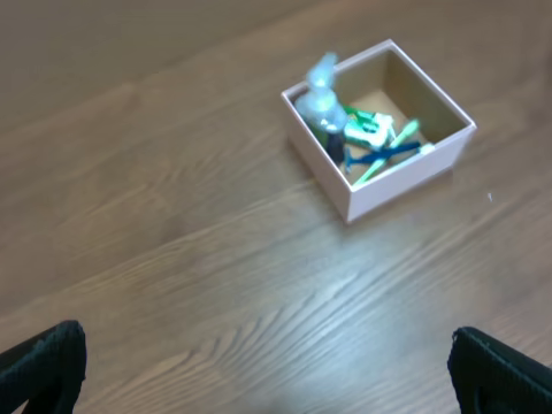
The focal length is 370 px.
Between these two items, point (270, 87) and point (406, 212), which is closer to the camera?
point (406, 212)

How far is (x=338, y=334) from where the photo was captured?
0.483 m

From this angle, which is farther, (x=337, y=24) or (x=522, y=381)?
(x=337, y=24)

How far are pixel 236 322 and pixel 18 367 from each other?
17.87 inches

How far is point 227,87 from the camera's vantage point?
69.3 centimetres

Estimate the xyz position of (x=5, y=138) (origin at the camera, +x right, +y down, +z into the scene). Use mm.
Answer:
(-523, -132, 707)

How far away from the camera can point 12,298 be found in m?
0.561

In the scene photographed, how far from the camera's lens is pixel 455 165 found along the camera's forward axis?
0.568 meters

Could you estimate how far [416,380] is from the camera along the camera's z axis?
45.0 centimetres

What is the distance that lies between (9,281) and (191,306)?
0.998ft

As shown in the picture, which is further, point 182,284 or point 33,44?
point 33,44

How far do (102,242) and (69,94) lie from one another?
0.321m

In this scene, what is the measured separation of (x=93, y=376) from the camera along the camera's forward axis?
0.497 meters

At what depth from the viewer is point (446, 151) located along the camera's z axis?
0.487m

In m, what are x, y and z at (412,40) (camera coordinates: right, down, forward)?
(0.251, -0.306, 0.688)

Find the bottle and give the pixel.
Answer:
(320, 105)

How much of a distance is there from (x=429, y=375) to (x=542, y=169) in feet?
1.130

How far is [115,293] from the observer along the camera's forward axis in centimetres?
54.4
